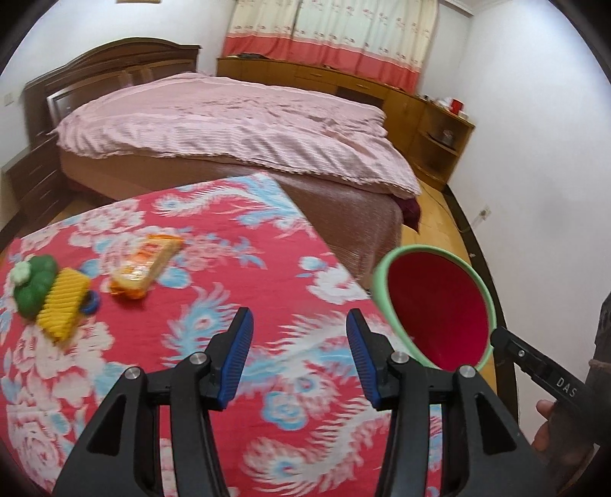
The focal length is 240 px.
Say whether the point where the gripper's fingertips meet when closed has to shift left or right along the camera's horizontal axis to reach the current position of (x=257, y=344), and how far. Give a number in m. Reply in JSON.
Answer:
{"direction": "left", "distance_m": 0.040}

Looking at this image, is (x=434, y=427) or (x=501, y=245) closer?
(x=434, y=427)

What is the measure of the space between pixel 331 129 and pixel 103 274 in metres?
0.853

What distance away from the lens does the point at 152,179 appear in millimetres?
711

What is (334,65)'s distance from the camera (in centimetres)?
226.8

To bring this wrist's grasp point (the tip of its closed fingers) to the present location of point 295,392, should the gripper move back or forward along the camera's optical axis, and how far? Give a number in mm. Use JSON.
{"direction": "forward", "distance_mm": 42}

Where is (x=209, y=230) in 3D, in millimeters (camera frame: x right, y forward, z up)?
(-121, 287, 30)

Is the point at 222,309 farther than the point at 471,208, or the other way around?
the point at 471,208

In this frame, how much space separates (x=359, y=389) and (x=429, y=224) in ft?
5.342

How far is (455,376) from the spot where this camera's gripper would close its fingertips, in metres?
0.088

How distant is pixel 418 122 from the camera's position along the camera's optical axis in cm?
206.6

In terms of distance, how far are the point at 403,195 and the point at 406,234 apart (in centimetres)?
78.8

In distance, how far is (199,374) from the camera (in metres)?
0.068

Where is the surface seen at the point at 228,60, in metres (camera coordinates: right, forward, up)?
(-0.983, 2.225, 2.556)

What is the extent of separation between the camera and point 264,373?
7.09 inches

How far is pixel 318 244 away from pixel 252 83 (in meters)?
2.164

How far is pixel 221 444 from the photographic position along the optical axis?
12.8 centimetres

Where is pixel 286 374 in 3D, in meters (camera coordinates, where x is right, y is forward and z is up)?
(-0.014, 0.183, -0.104)

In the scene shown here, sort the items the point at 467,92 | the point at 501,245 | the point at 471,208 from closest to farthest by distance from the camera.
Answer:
1. the point at 501,245
2. the point at 471,208
3. the point at 467,92

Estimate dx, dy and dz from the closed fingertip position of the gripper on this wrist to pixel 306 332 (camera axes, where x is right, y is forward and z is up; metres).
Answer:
(0.004, 0.085, -0.041)

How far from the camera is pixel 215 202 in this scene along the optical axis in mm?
329

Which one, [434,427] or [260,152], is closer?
[434,427]

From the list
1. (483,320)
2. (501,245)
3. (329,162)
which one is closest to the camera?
(483,320)

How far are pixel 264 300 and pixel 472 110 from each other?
101.00 inches

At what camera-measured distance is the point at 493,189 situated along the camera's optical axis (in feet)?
3.927

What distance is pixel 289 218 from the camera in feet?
1.093

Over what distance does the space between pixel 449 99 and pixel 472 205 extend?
1.485m
